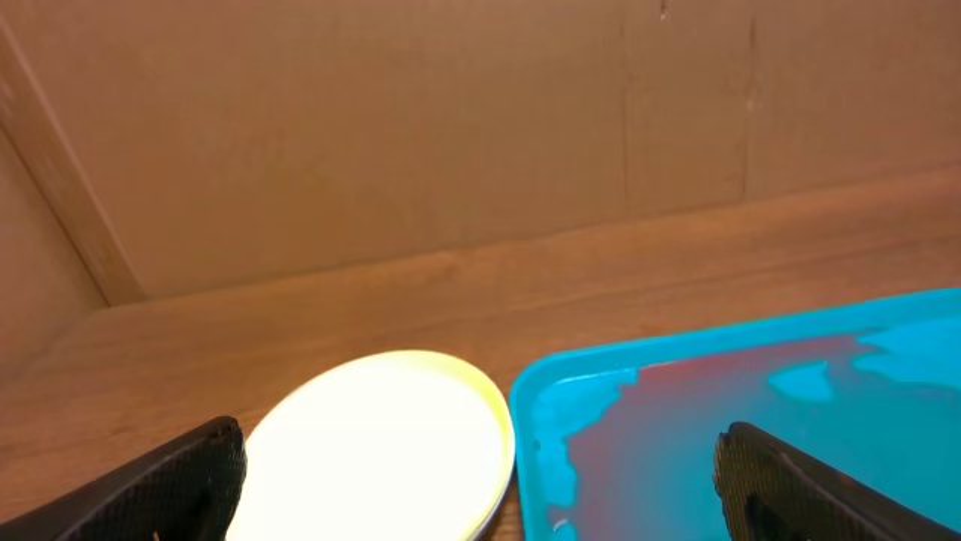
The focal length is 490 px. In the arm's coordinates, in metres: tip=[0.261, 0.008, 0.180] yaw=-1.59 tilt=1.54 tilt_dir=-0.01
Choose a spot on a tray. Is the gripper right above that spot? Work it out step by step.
Tray: pixel (838, 376)
Going straight down, the gripper lands: below the image
Gap right in the image ≈ 0.214 m
Gap up in the image ≈ 0.188 m
Image right, in the arm's axes = (cos(yaw), sin(yaw)) = (cos(-1.59), sin(-1.59)) = (-0.019, -1.000)
Image up, in the arm's axes = (-sin(yaw), cos(yaw)) = (1.000, -0.019)
Move = gap right · image right + gap up · image up = 0.214 · (-0.019, -1.000) + 0.188 · (1.000, -0.019) = (0.184, -0.218) m
Target = tip + move = (0.261, 0.008) + (0.184, -0.218) = (0.445, -0.210) m
Distance to move = √(0.184² + (-0.218)²) = 0.285 m
Lined up (within 0.02 m)? 0.285 ≥ 0.02, so no
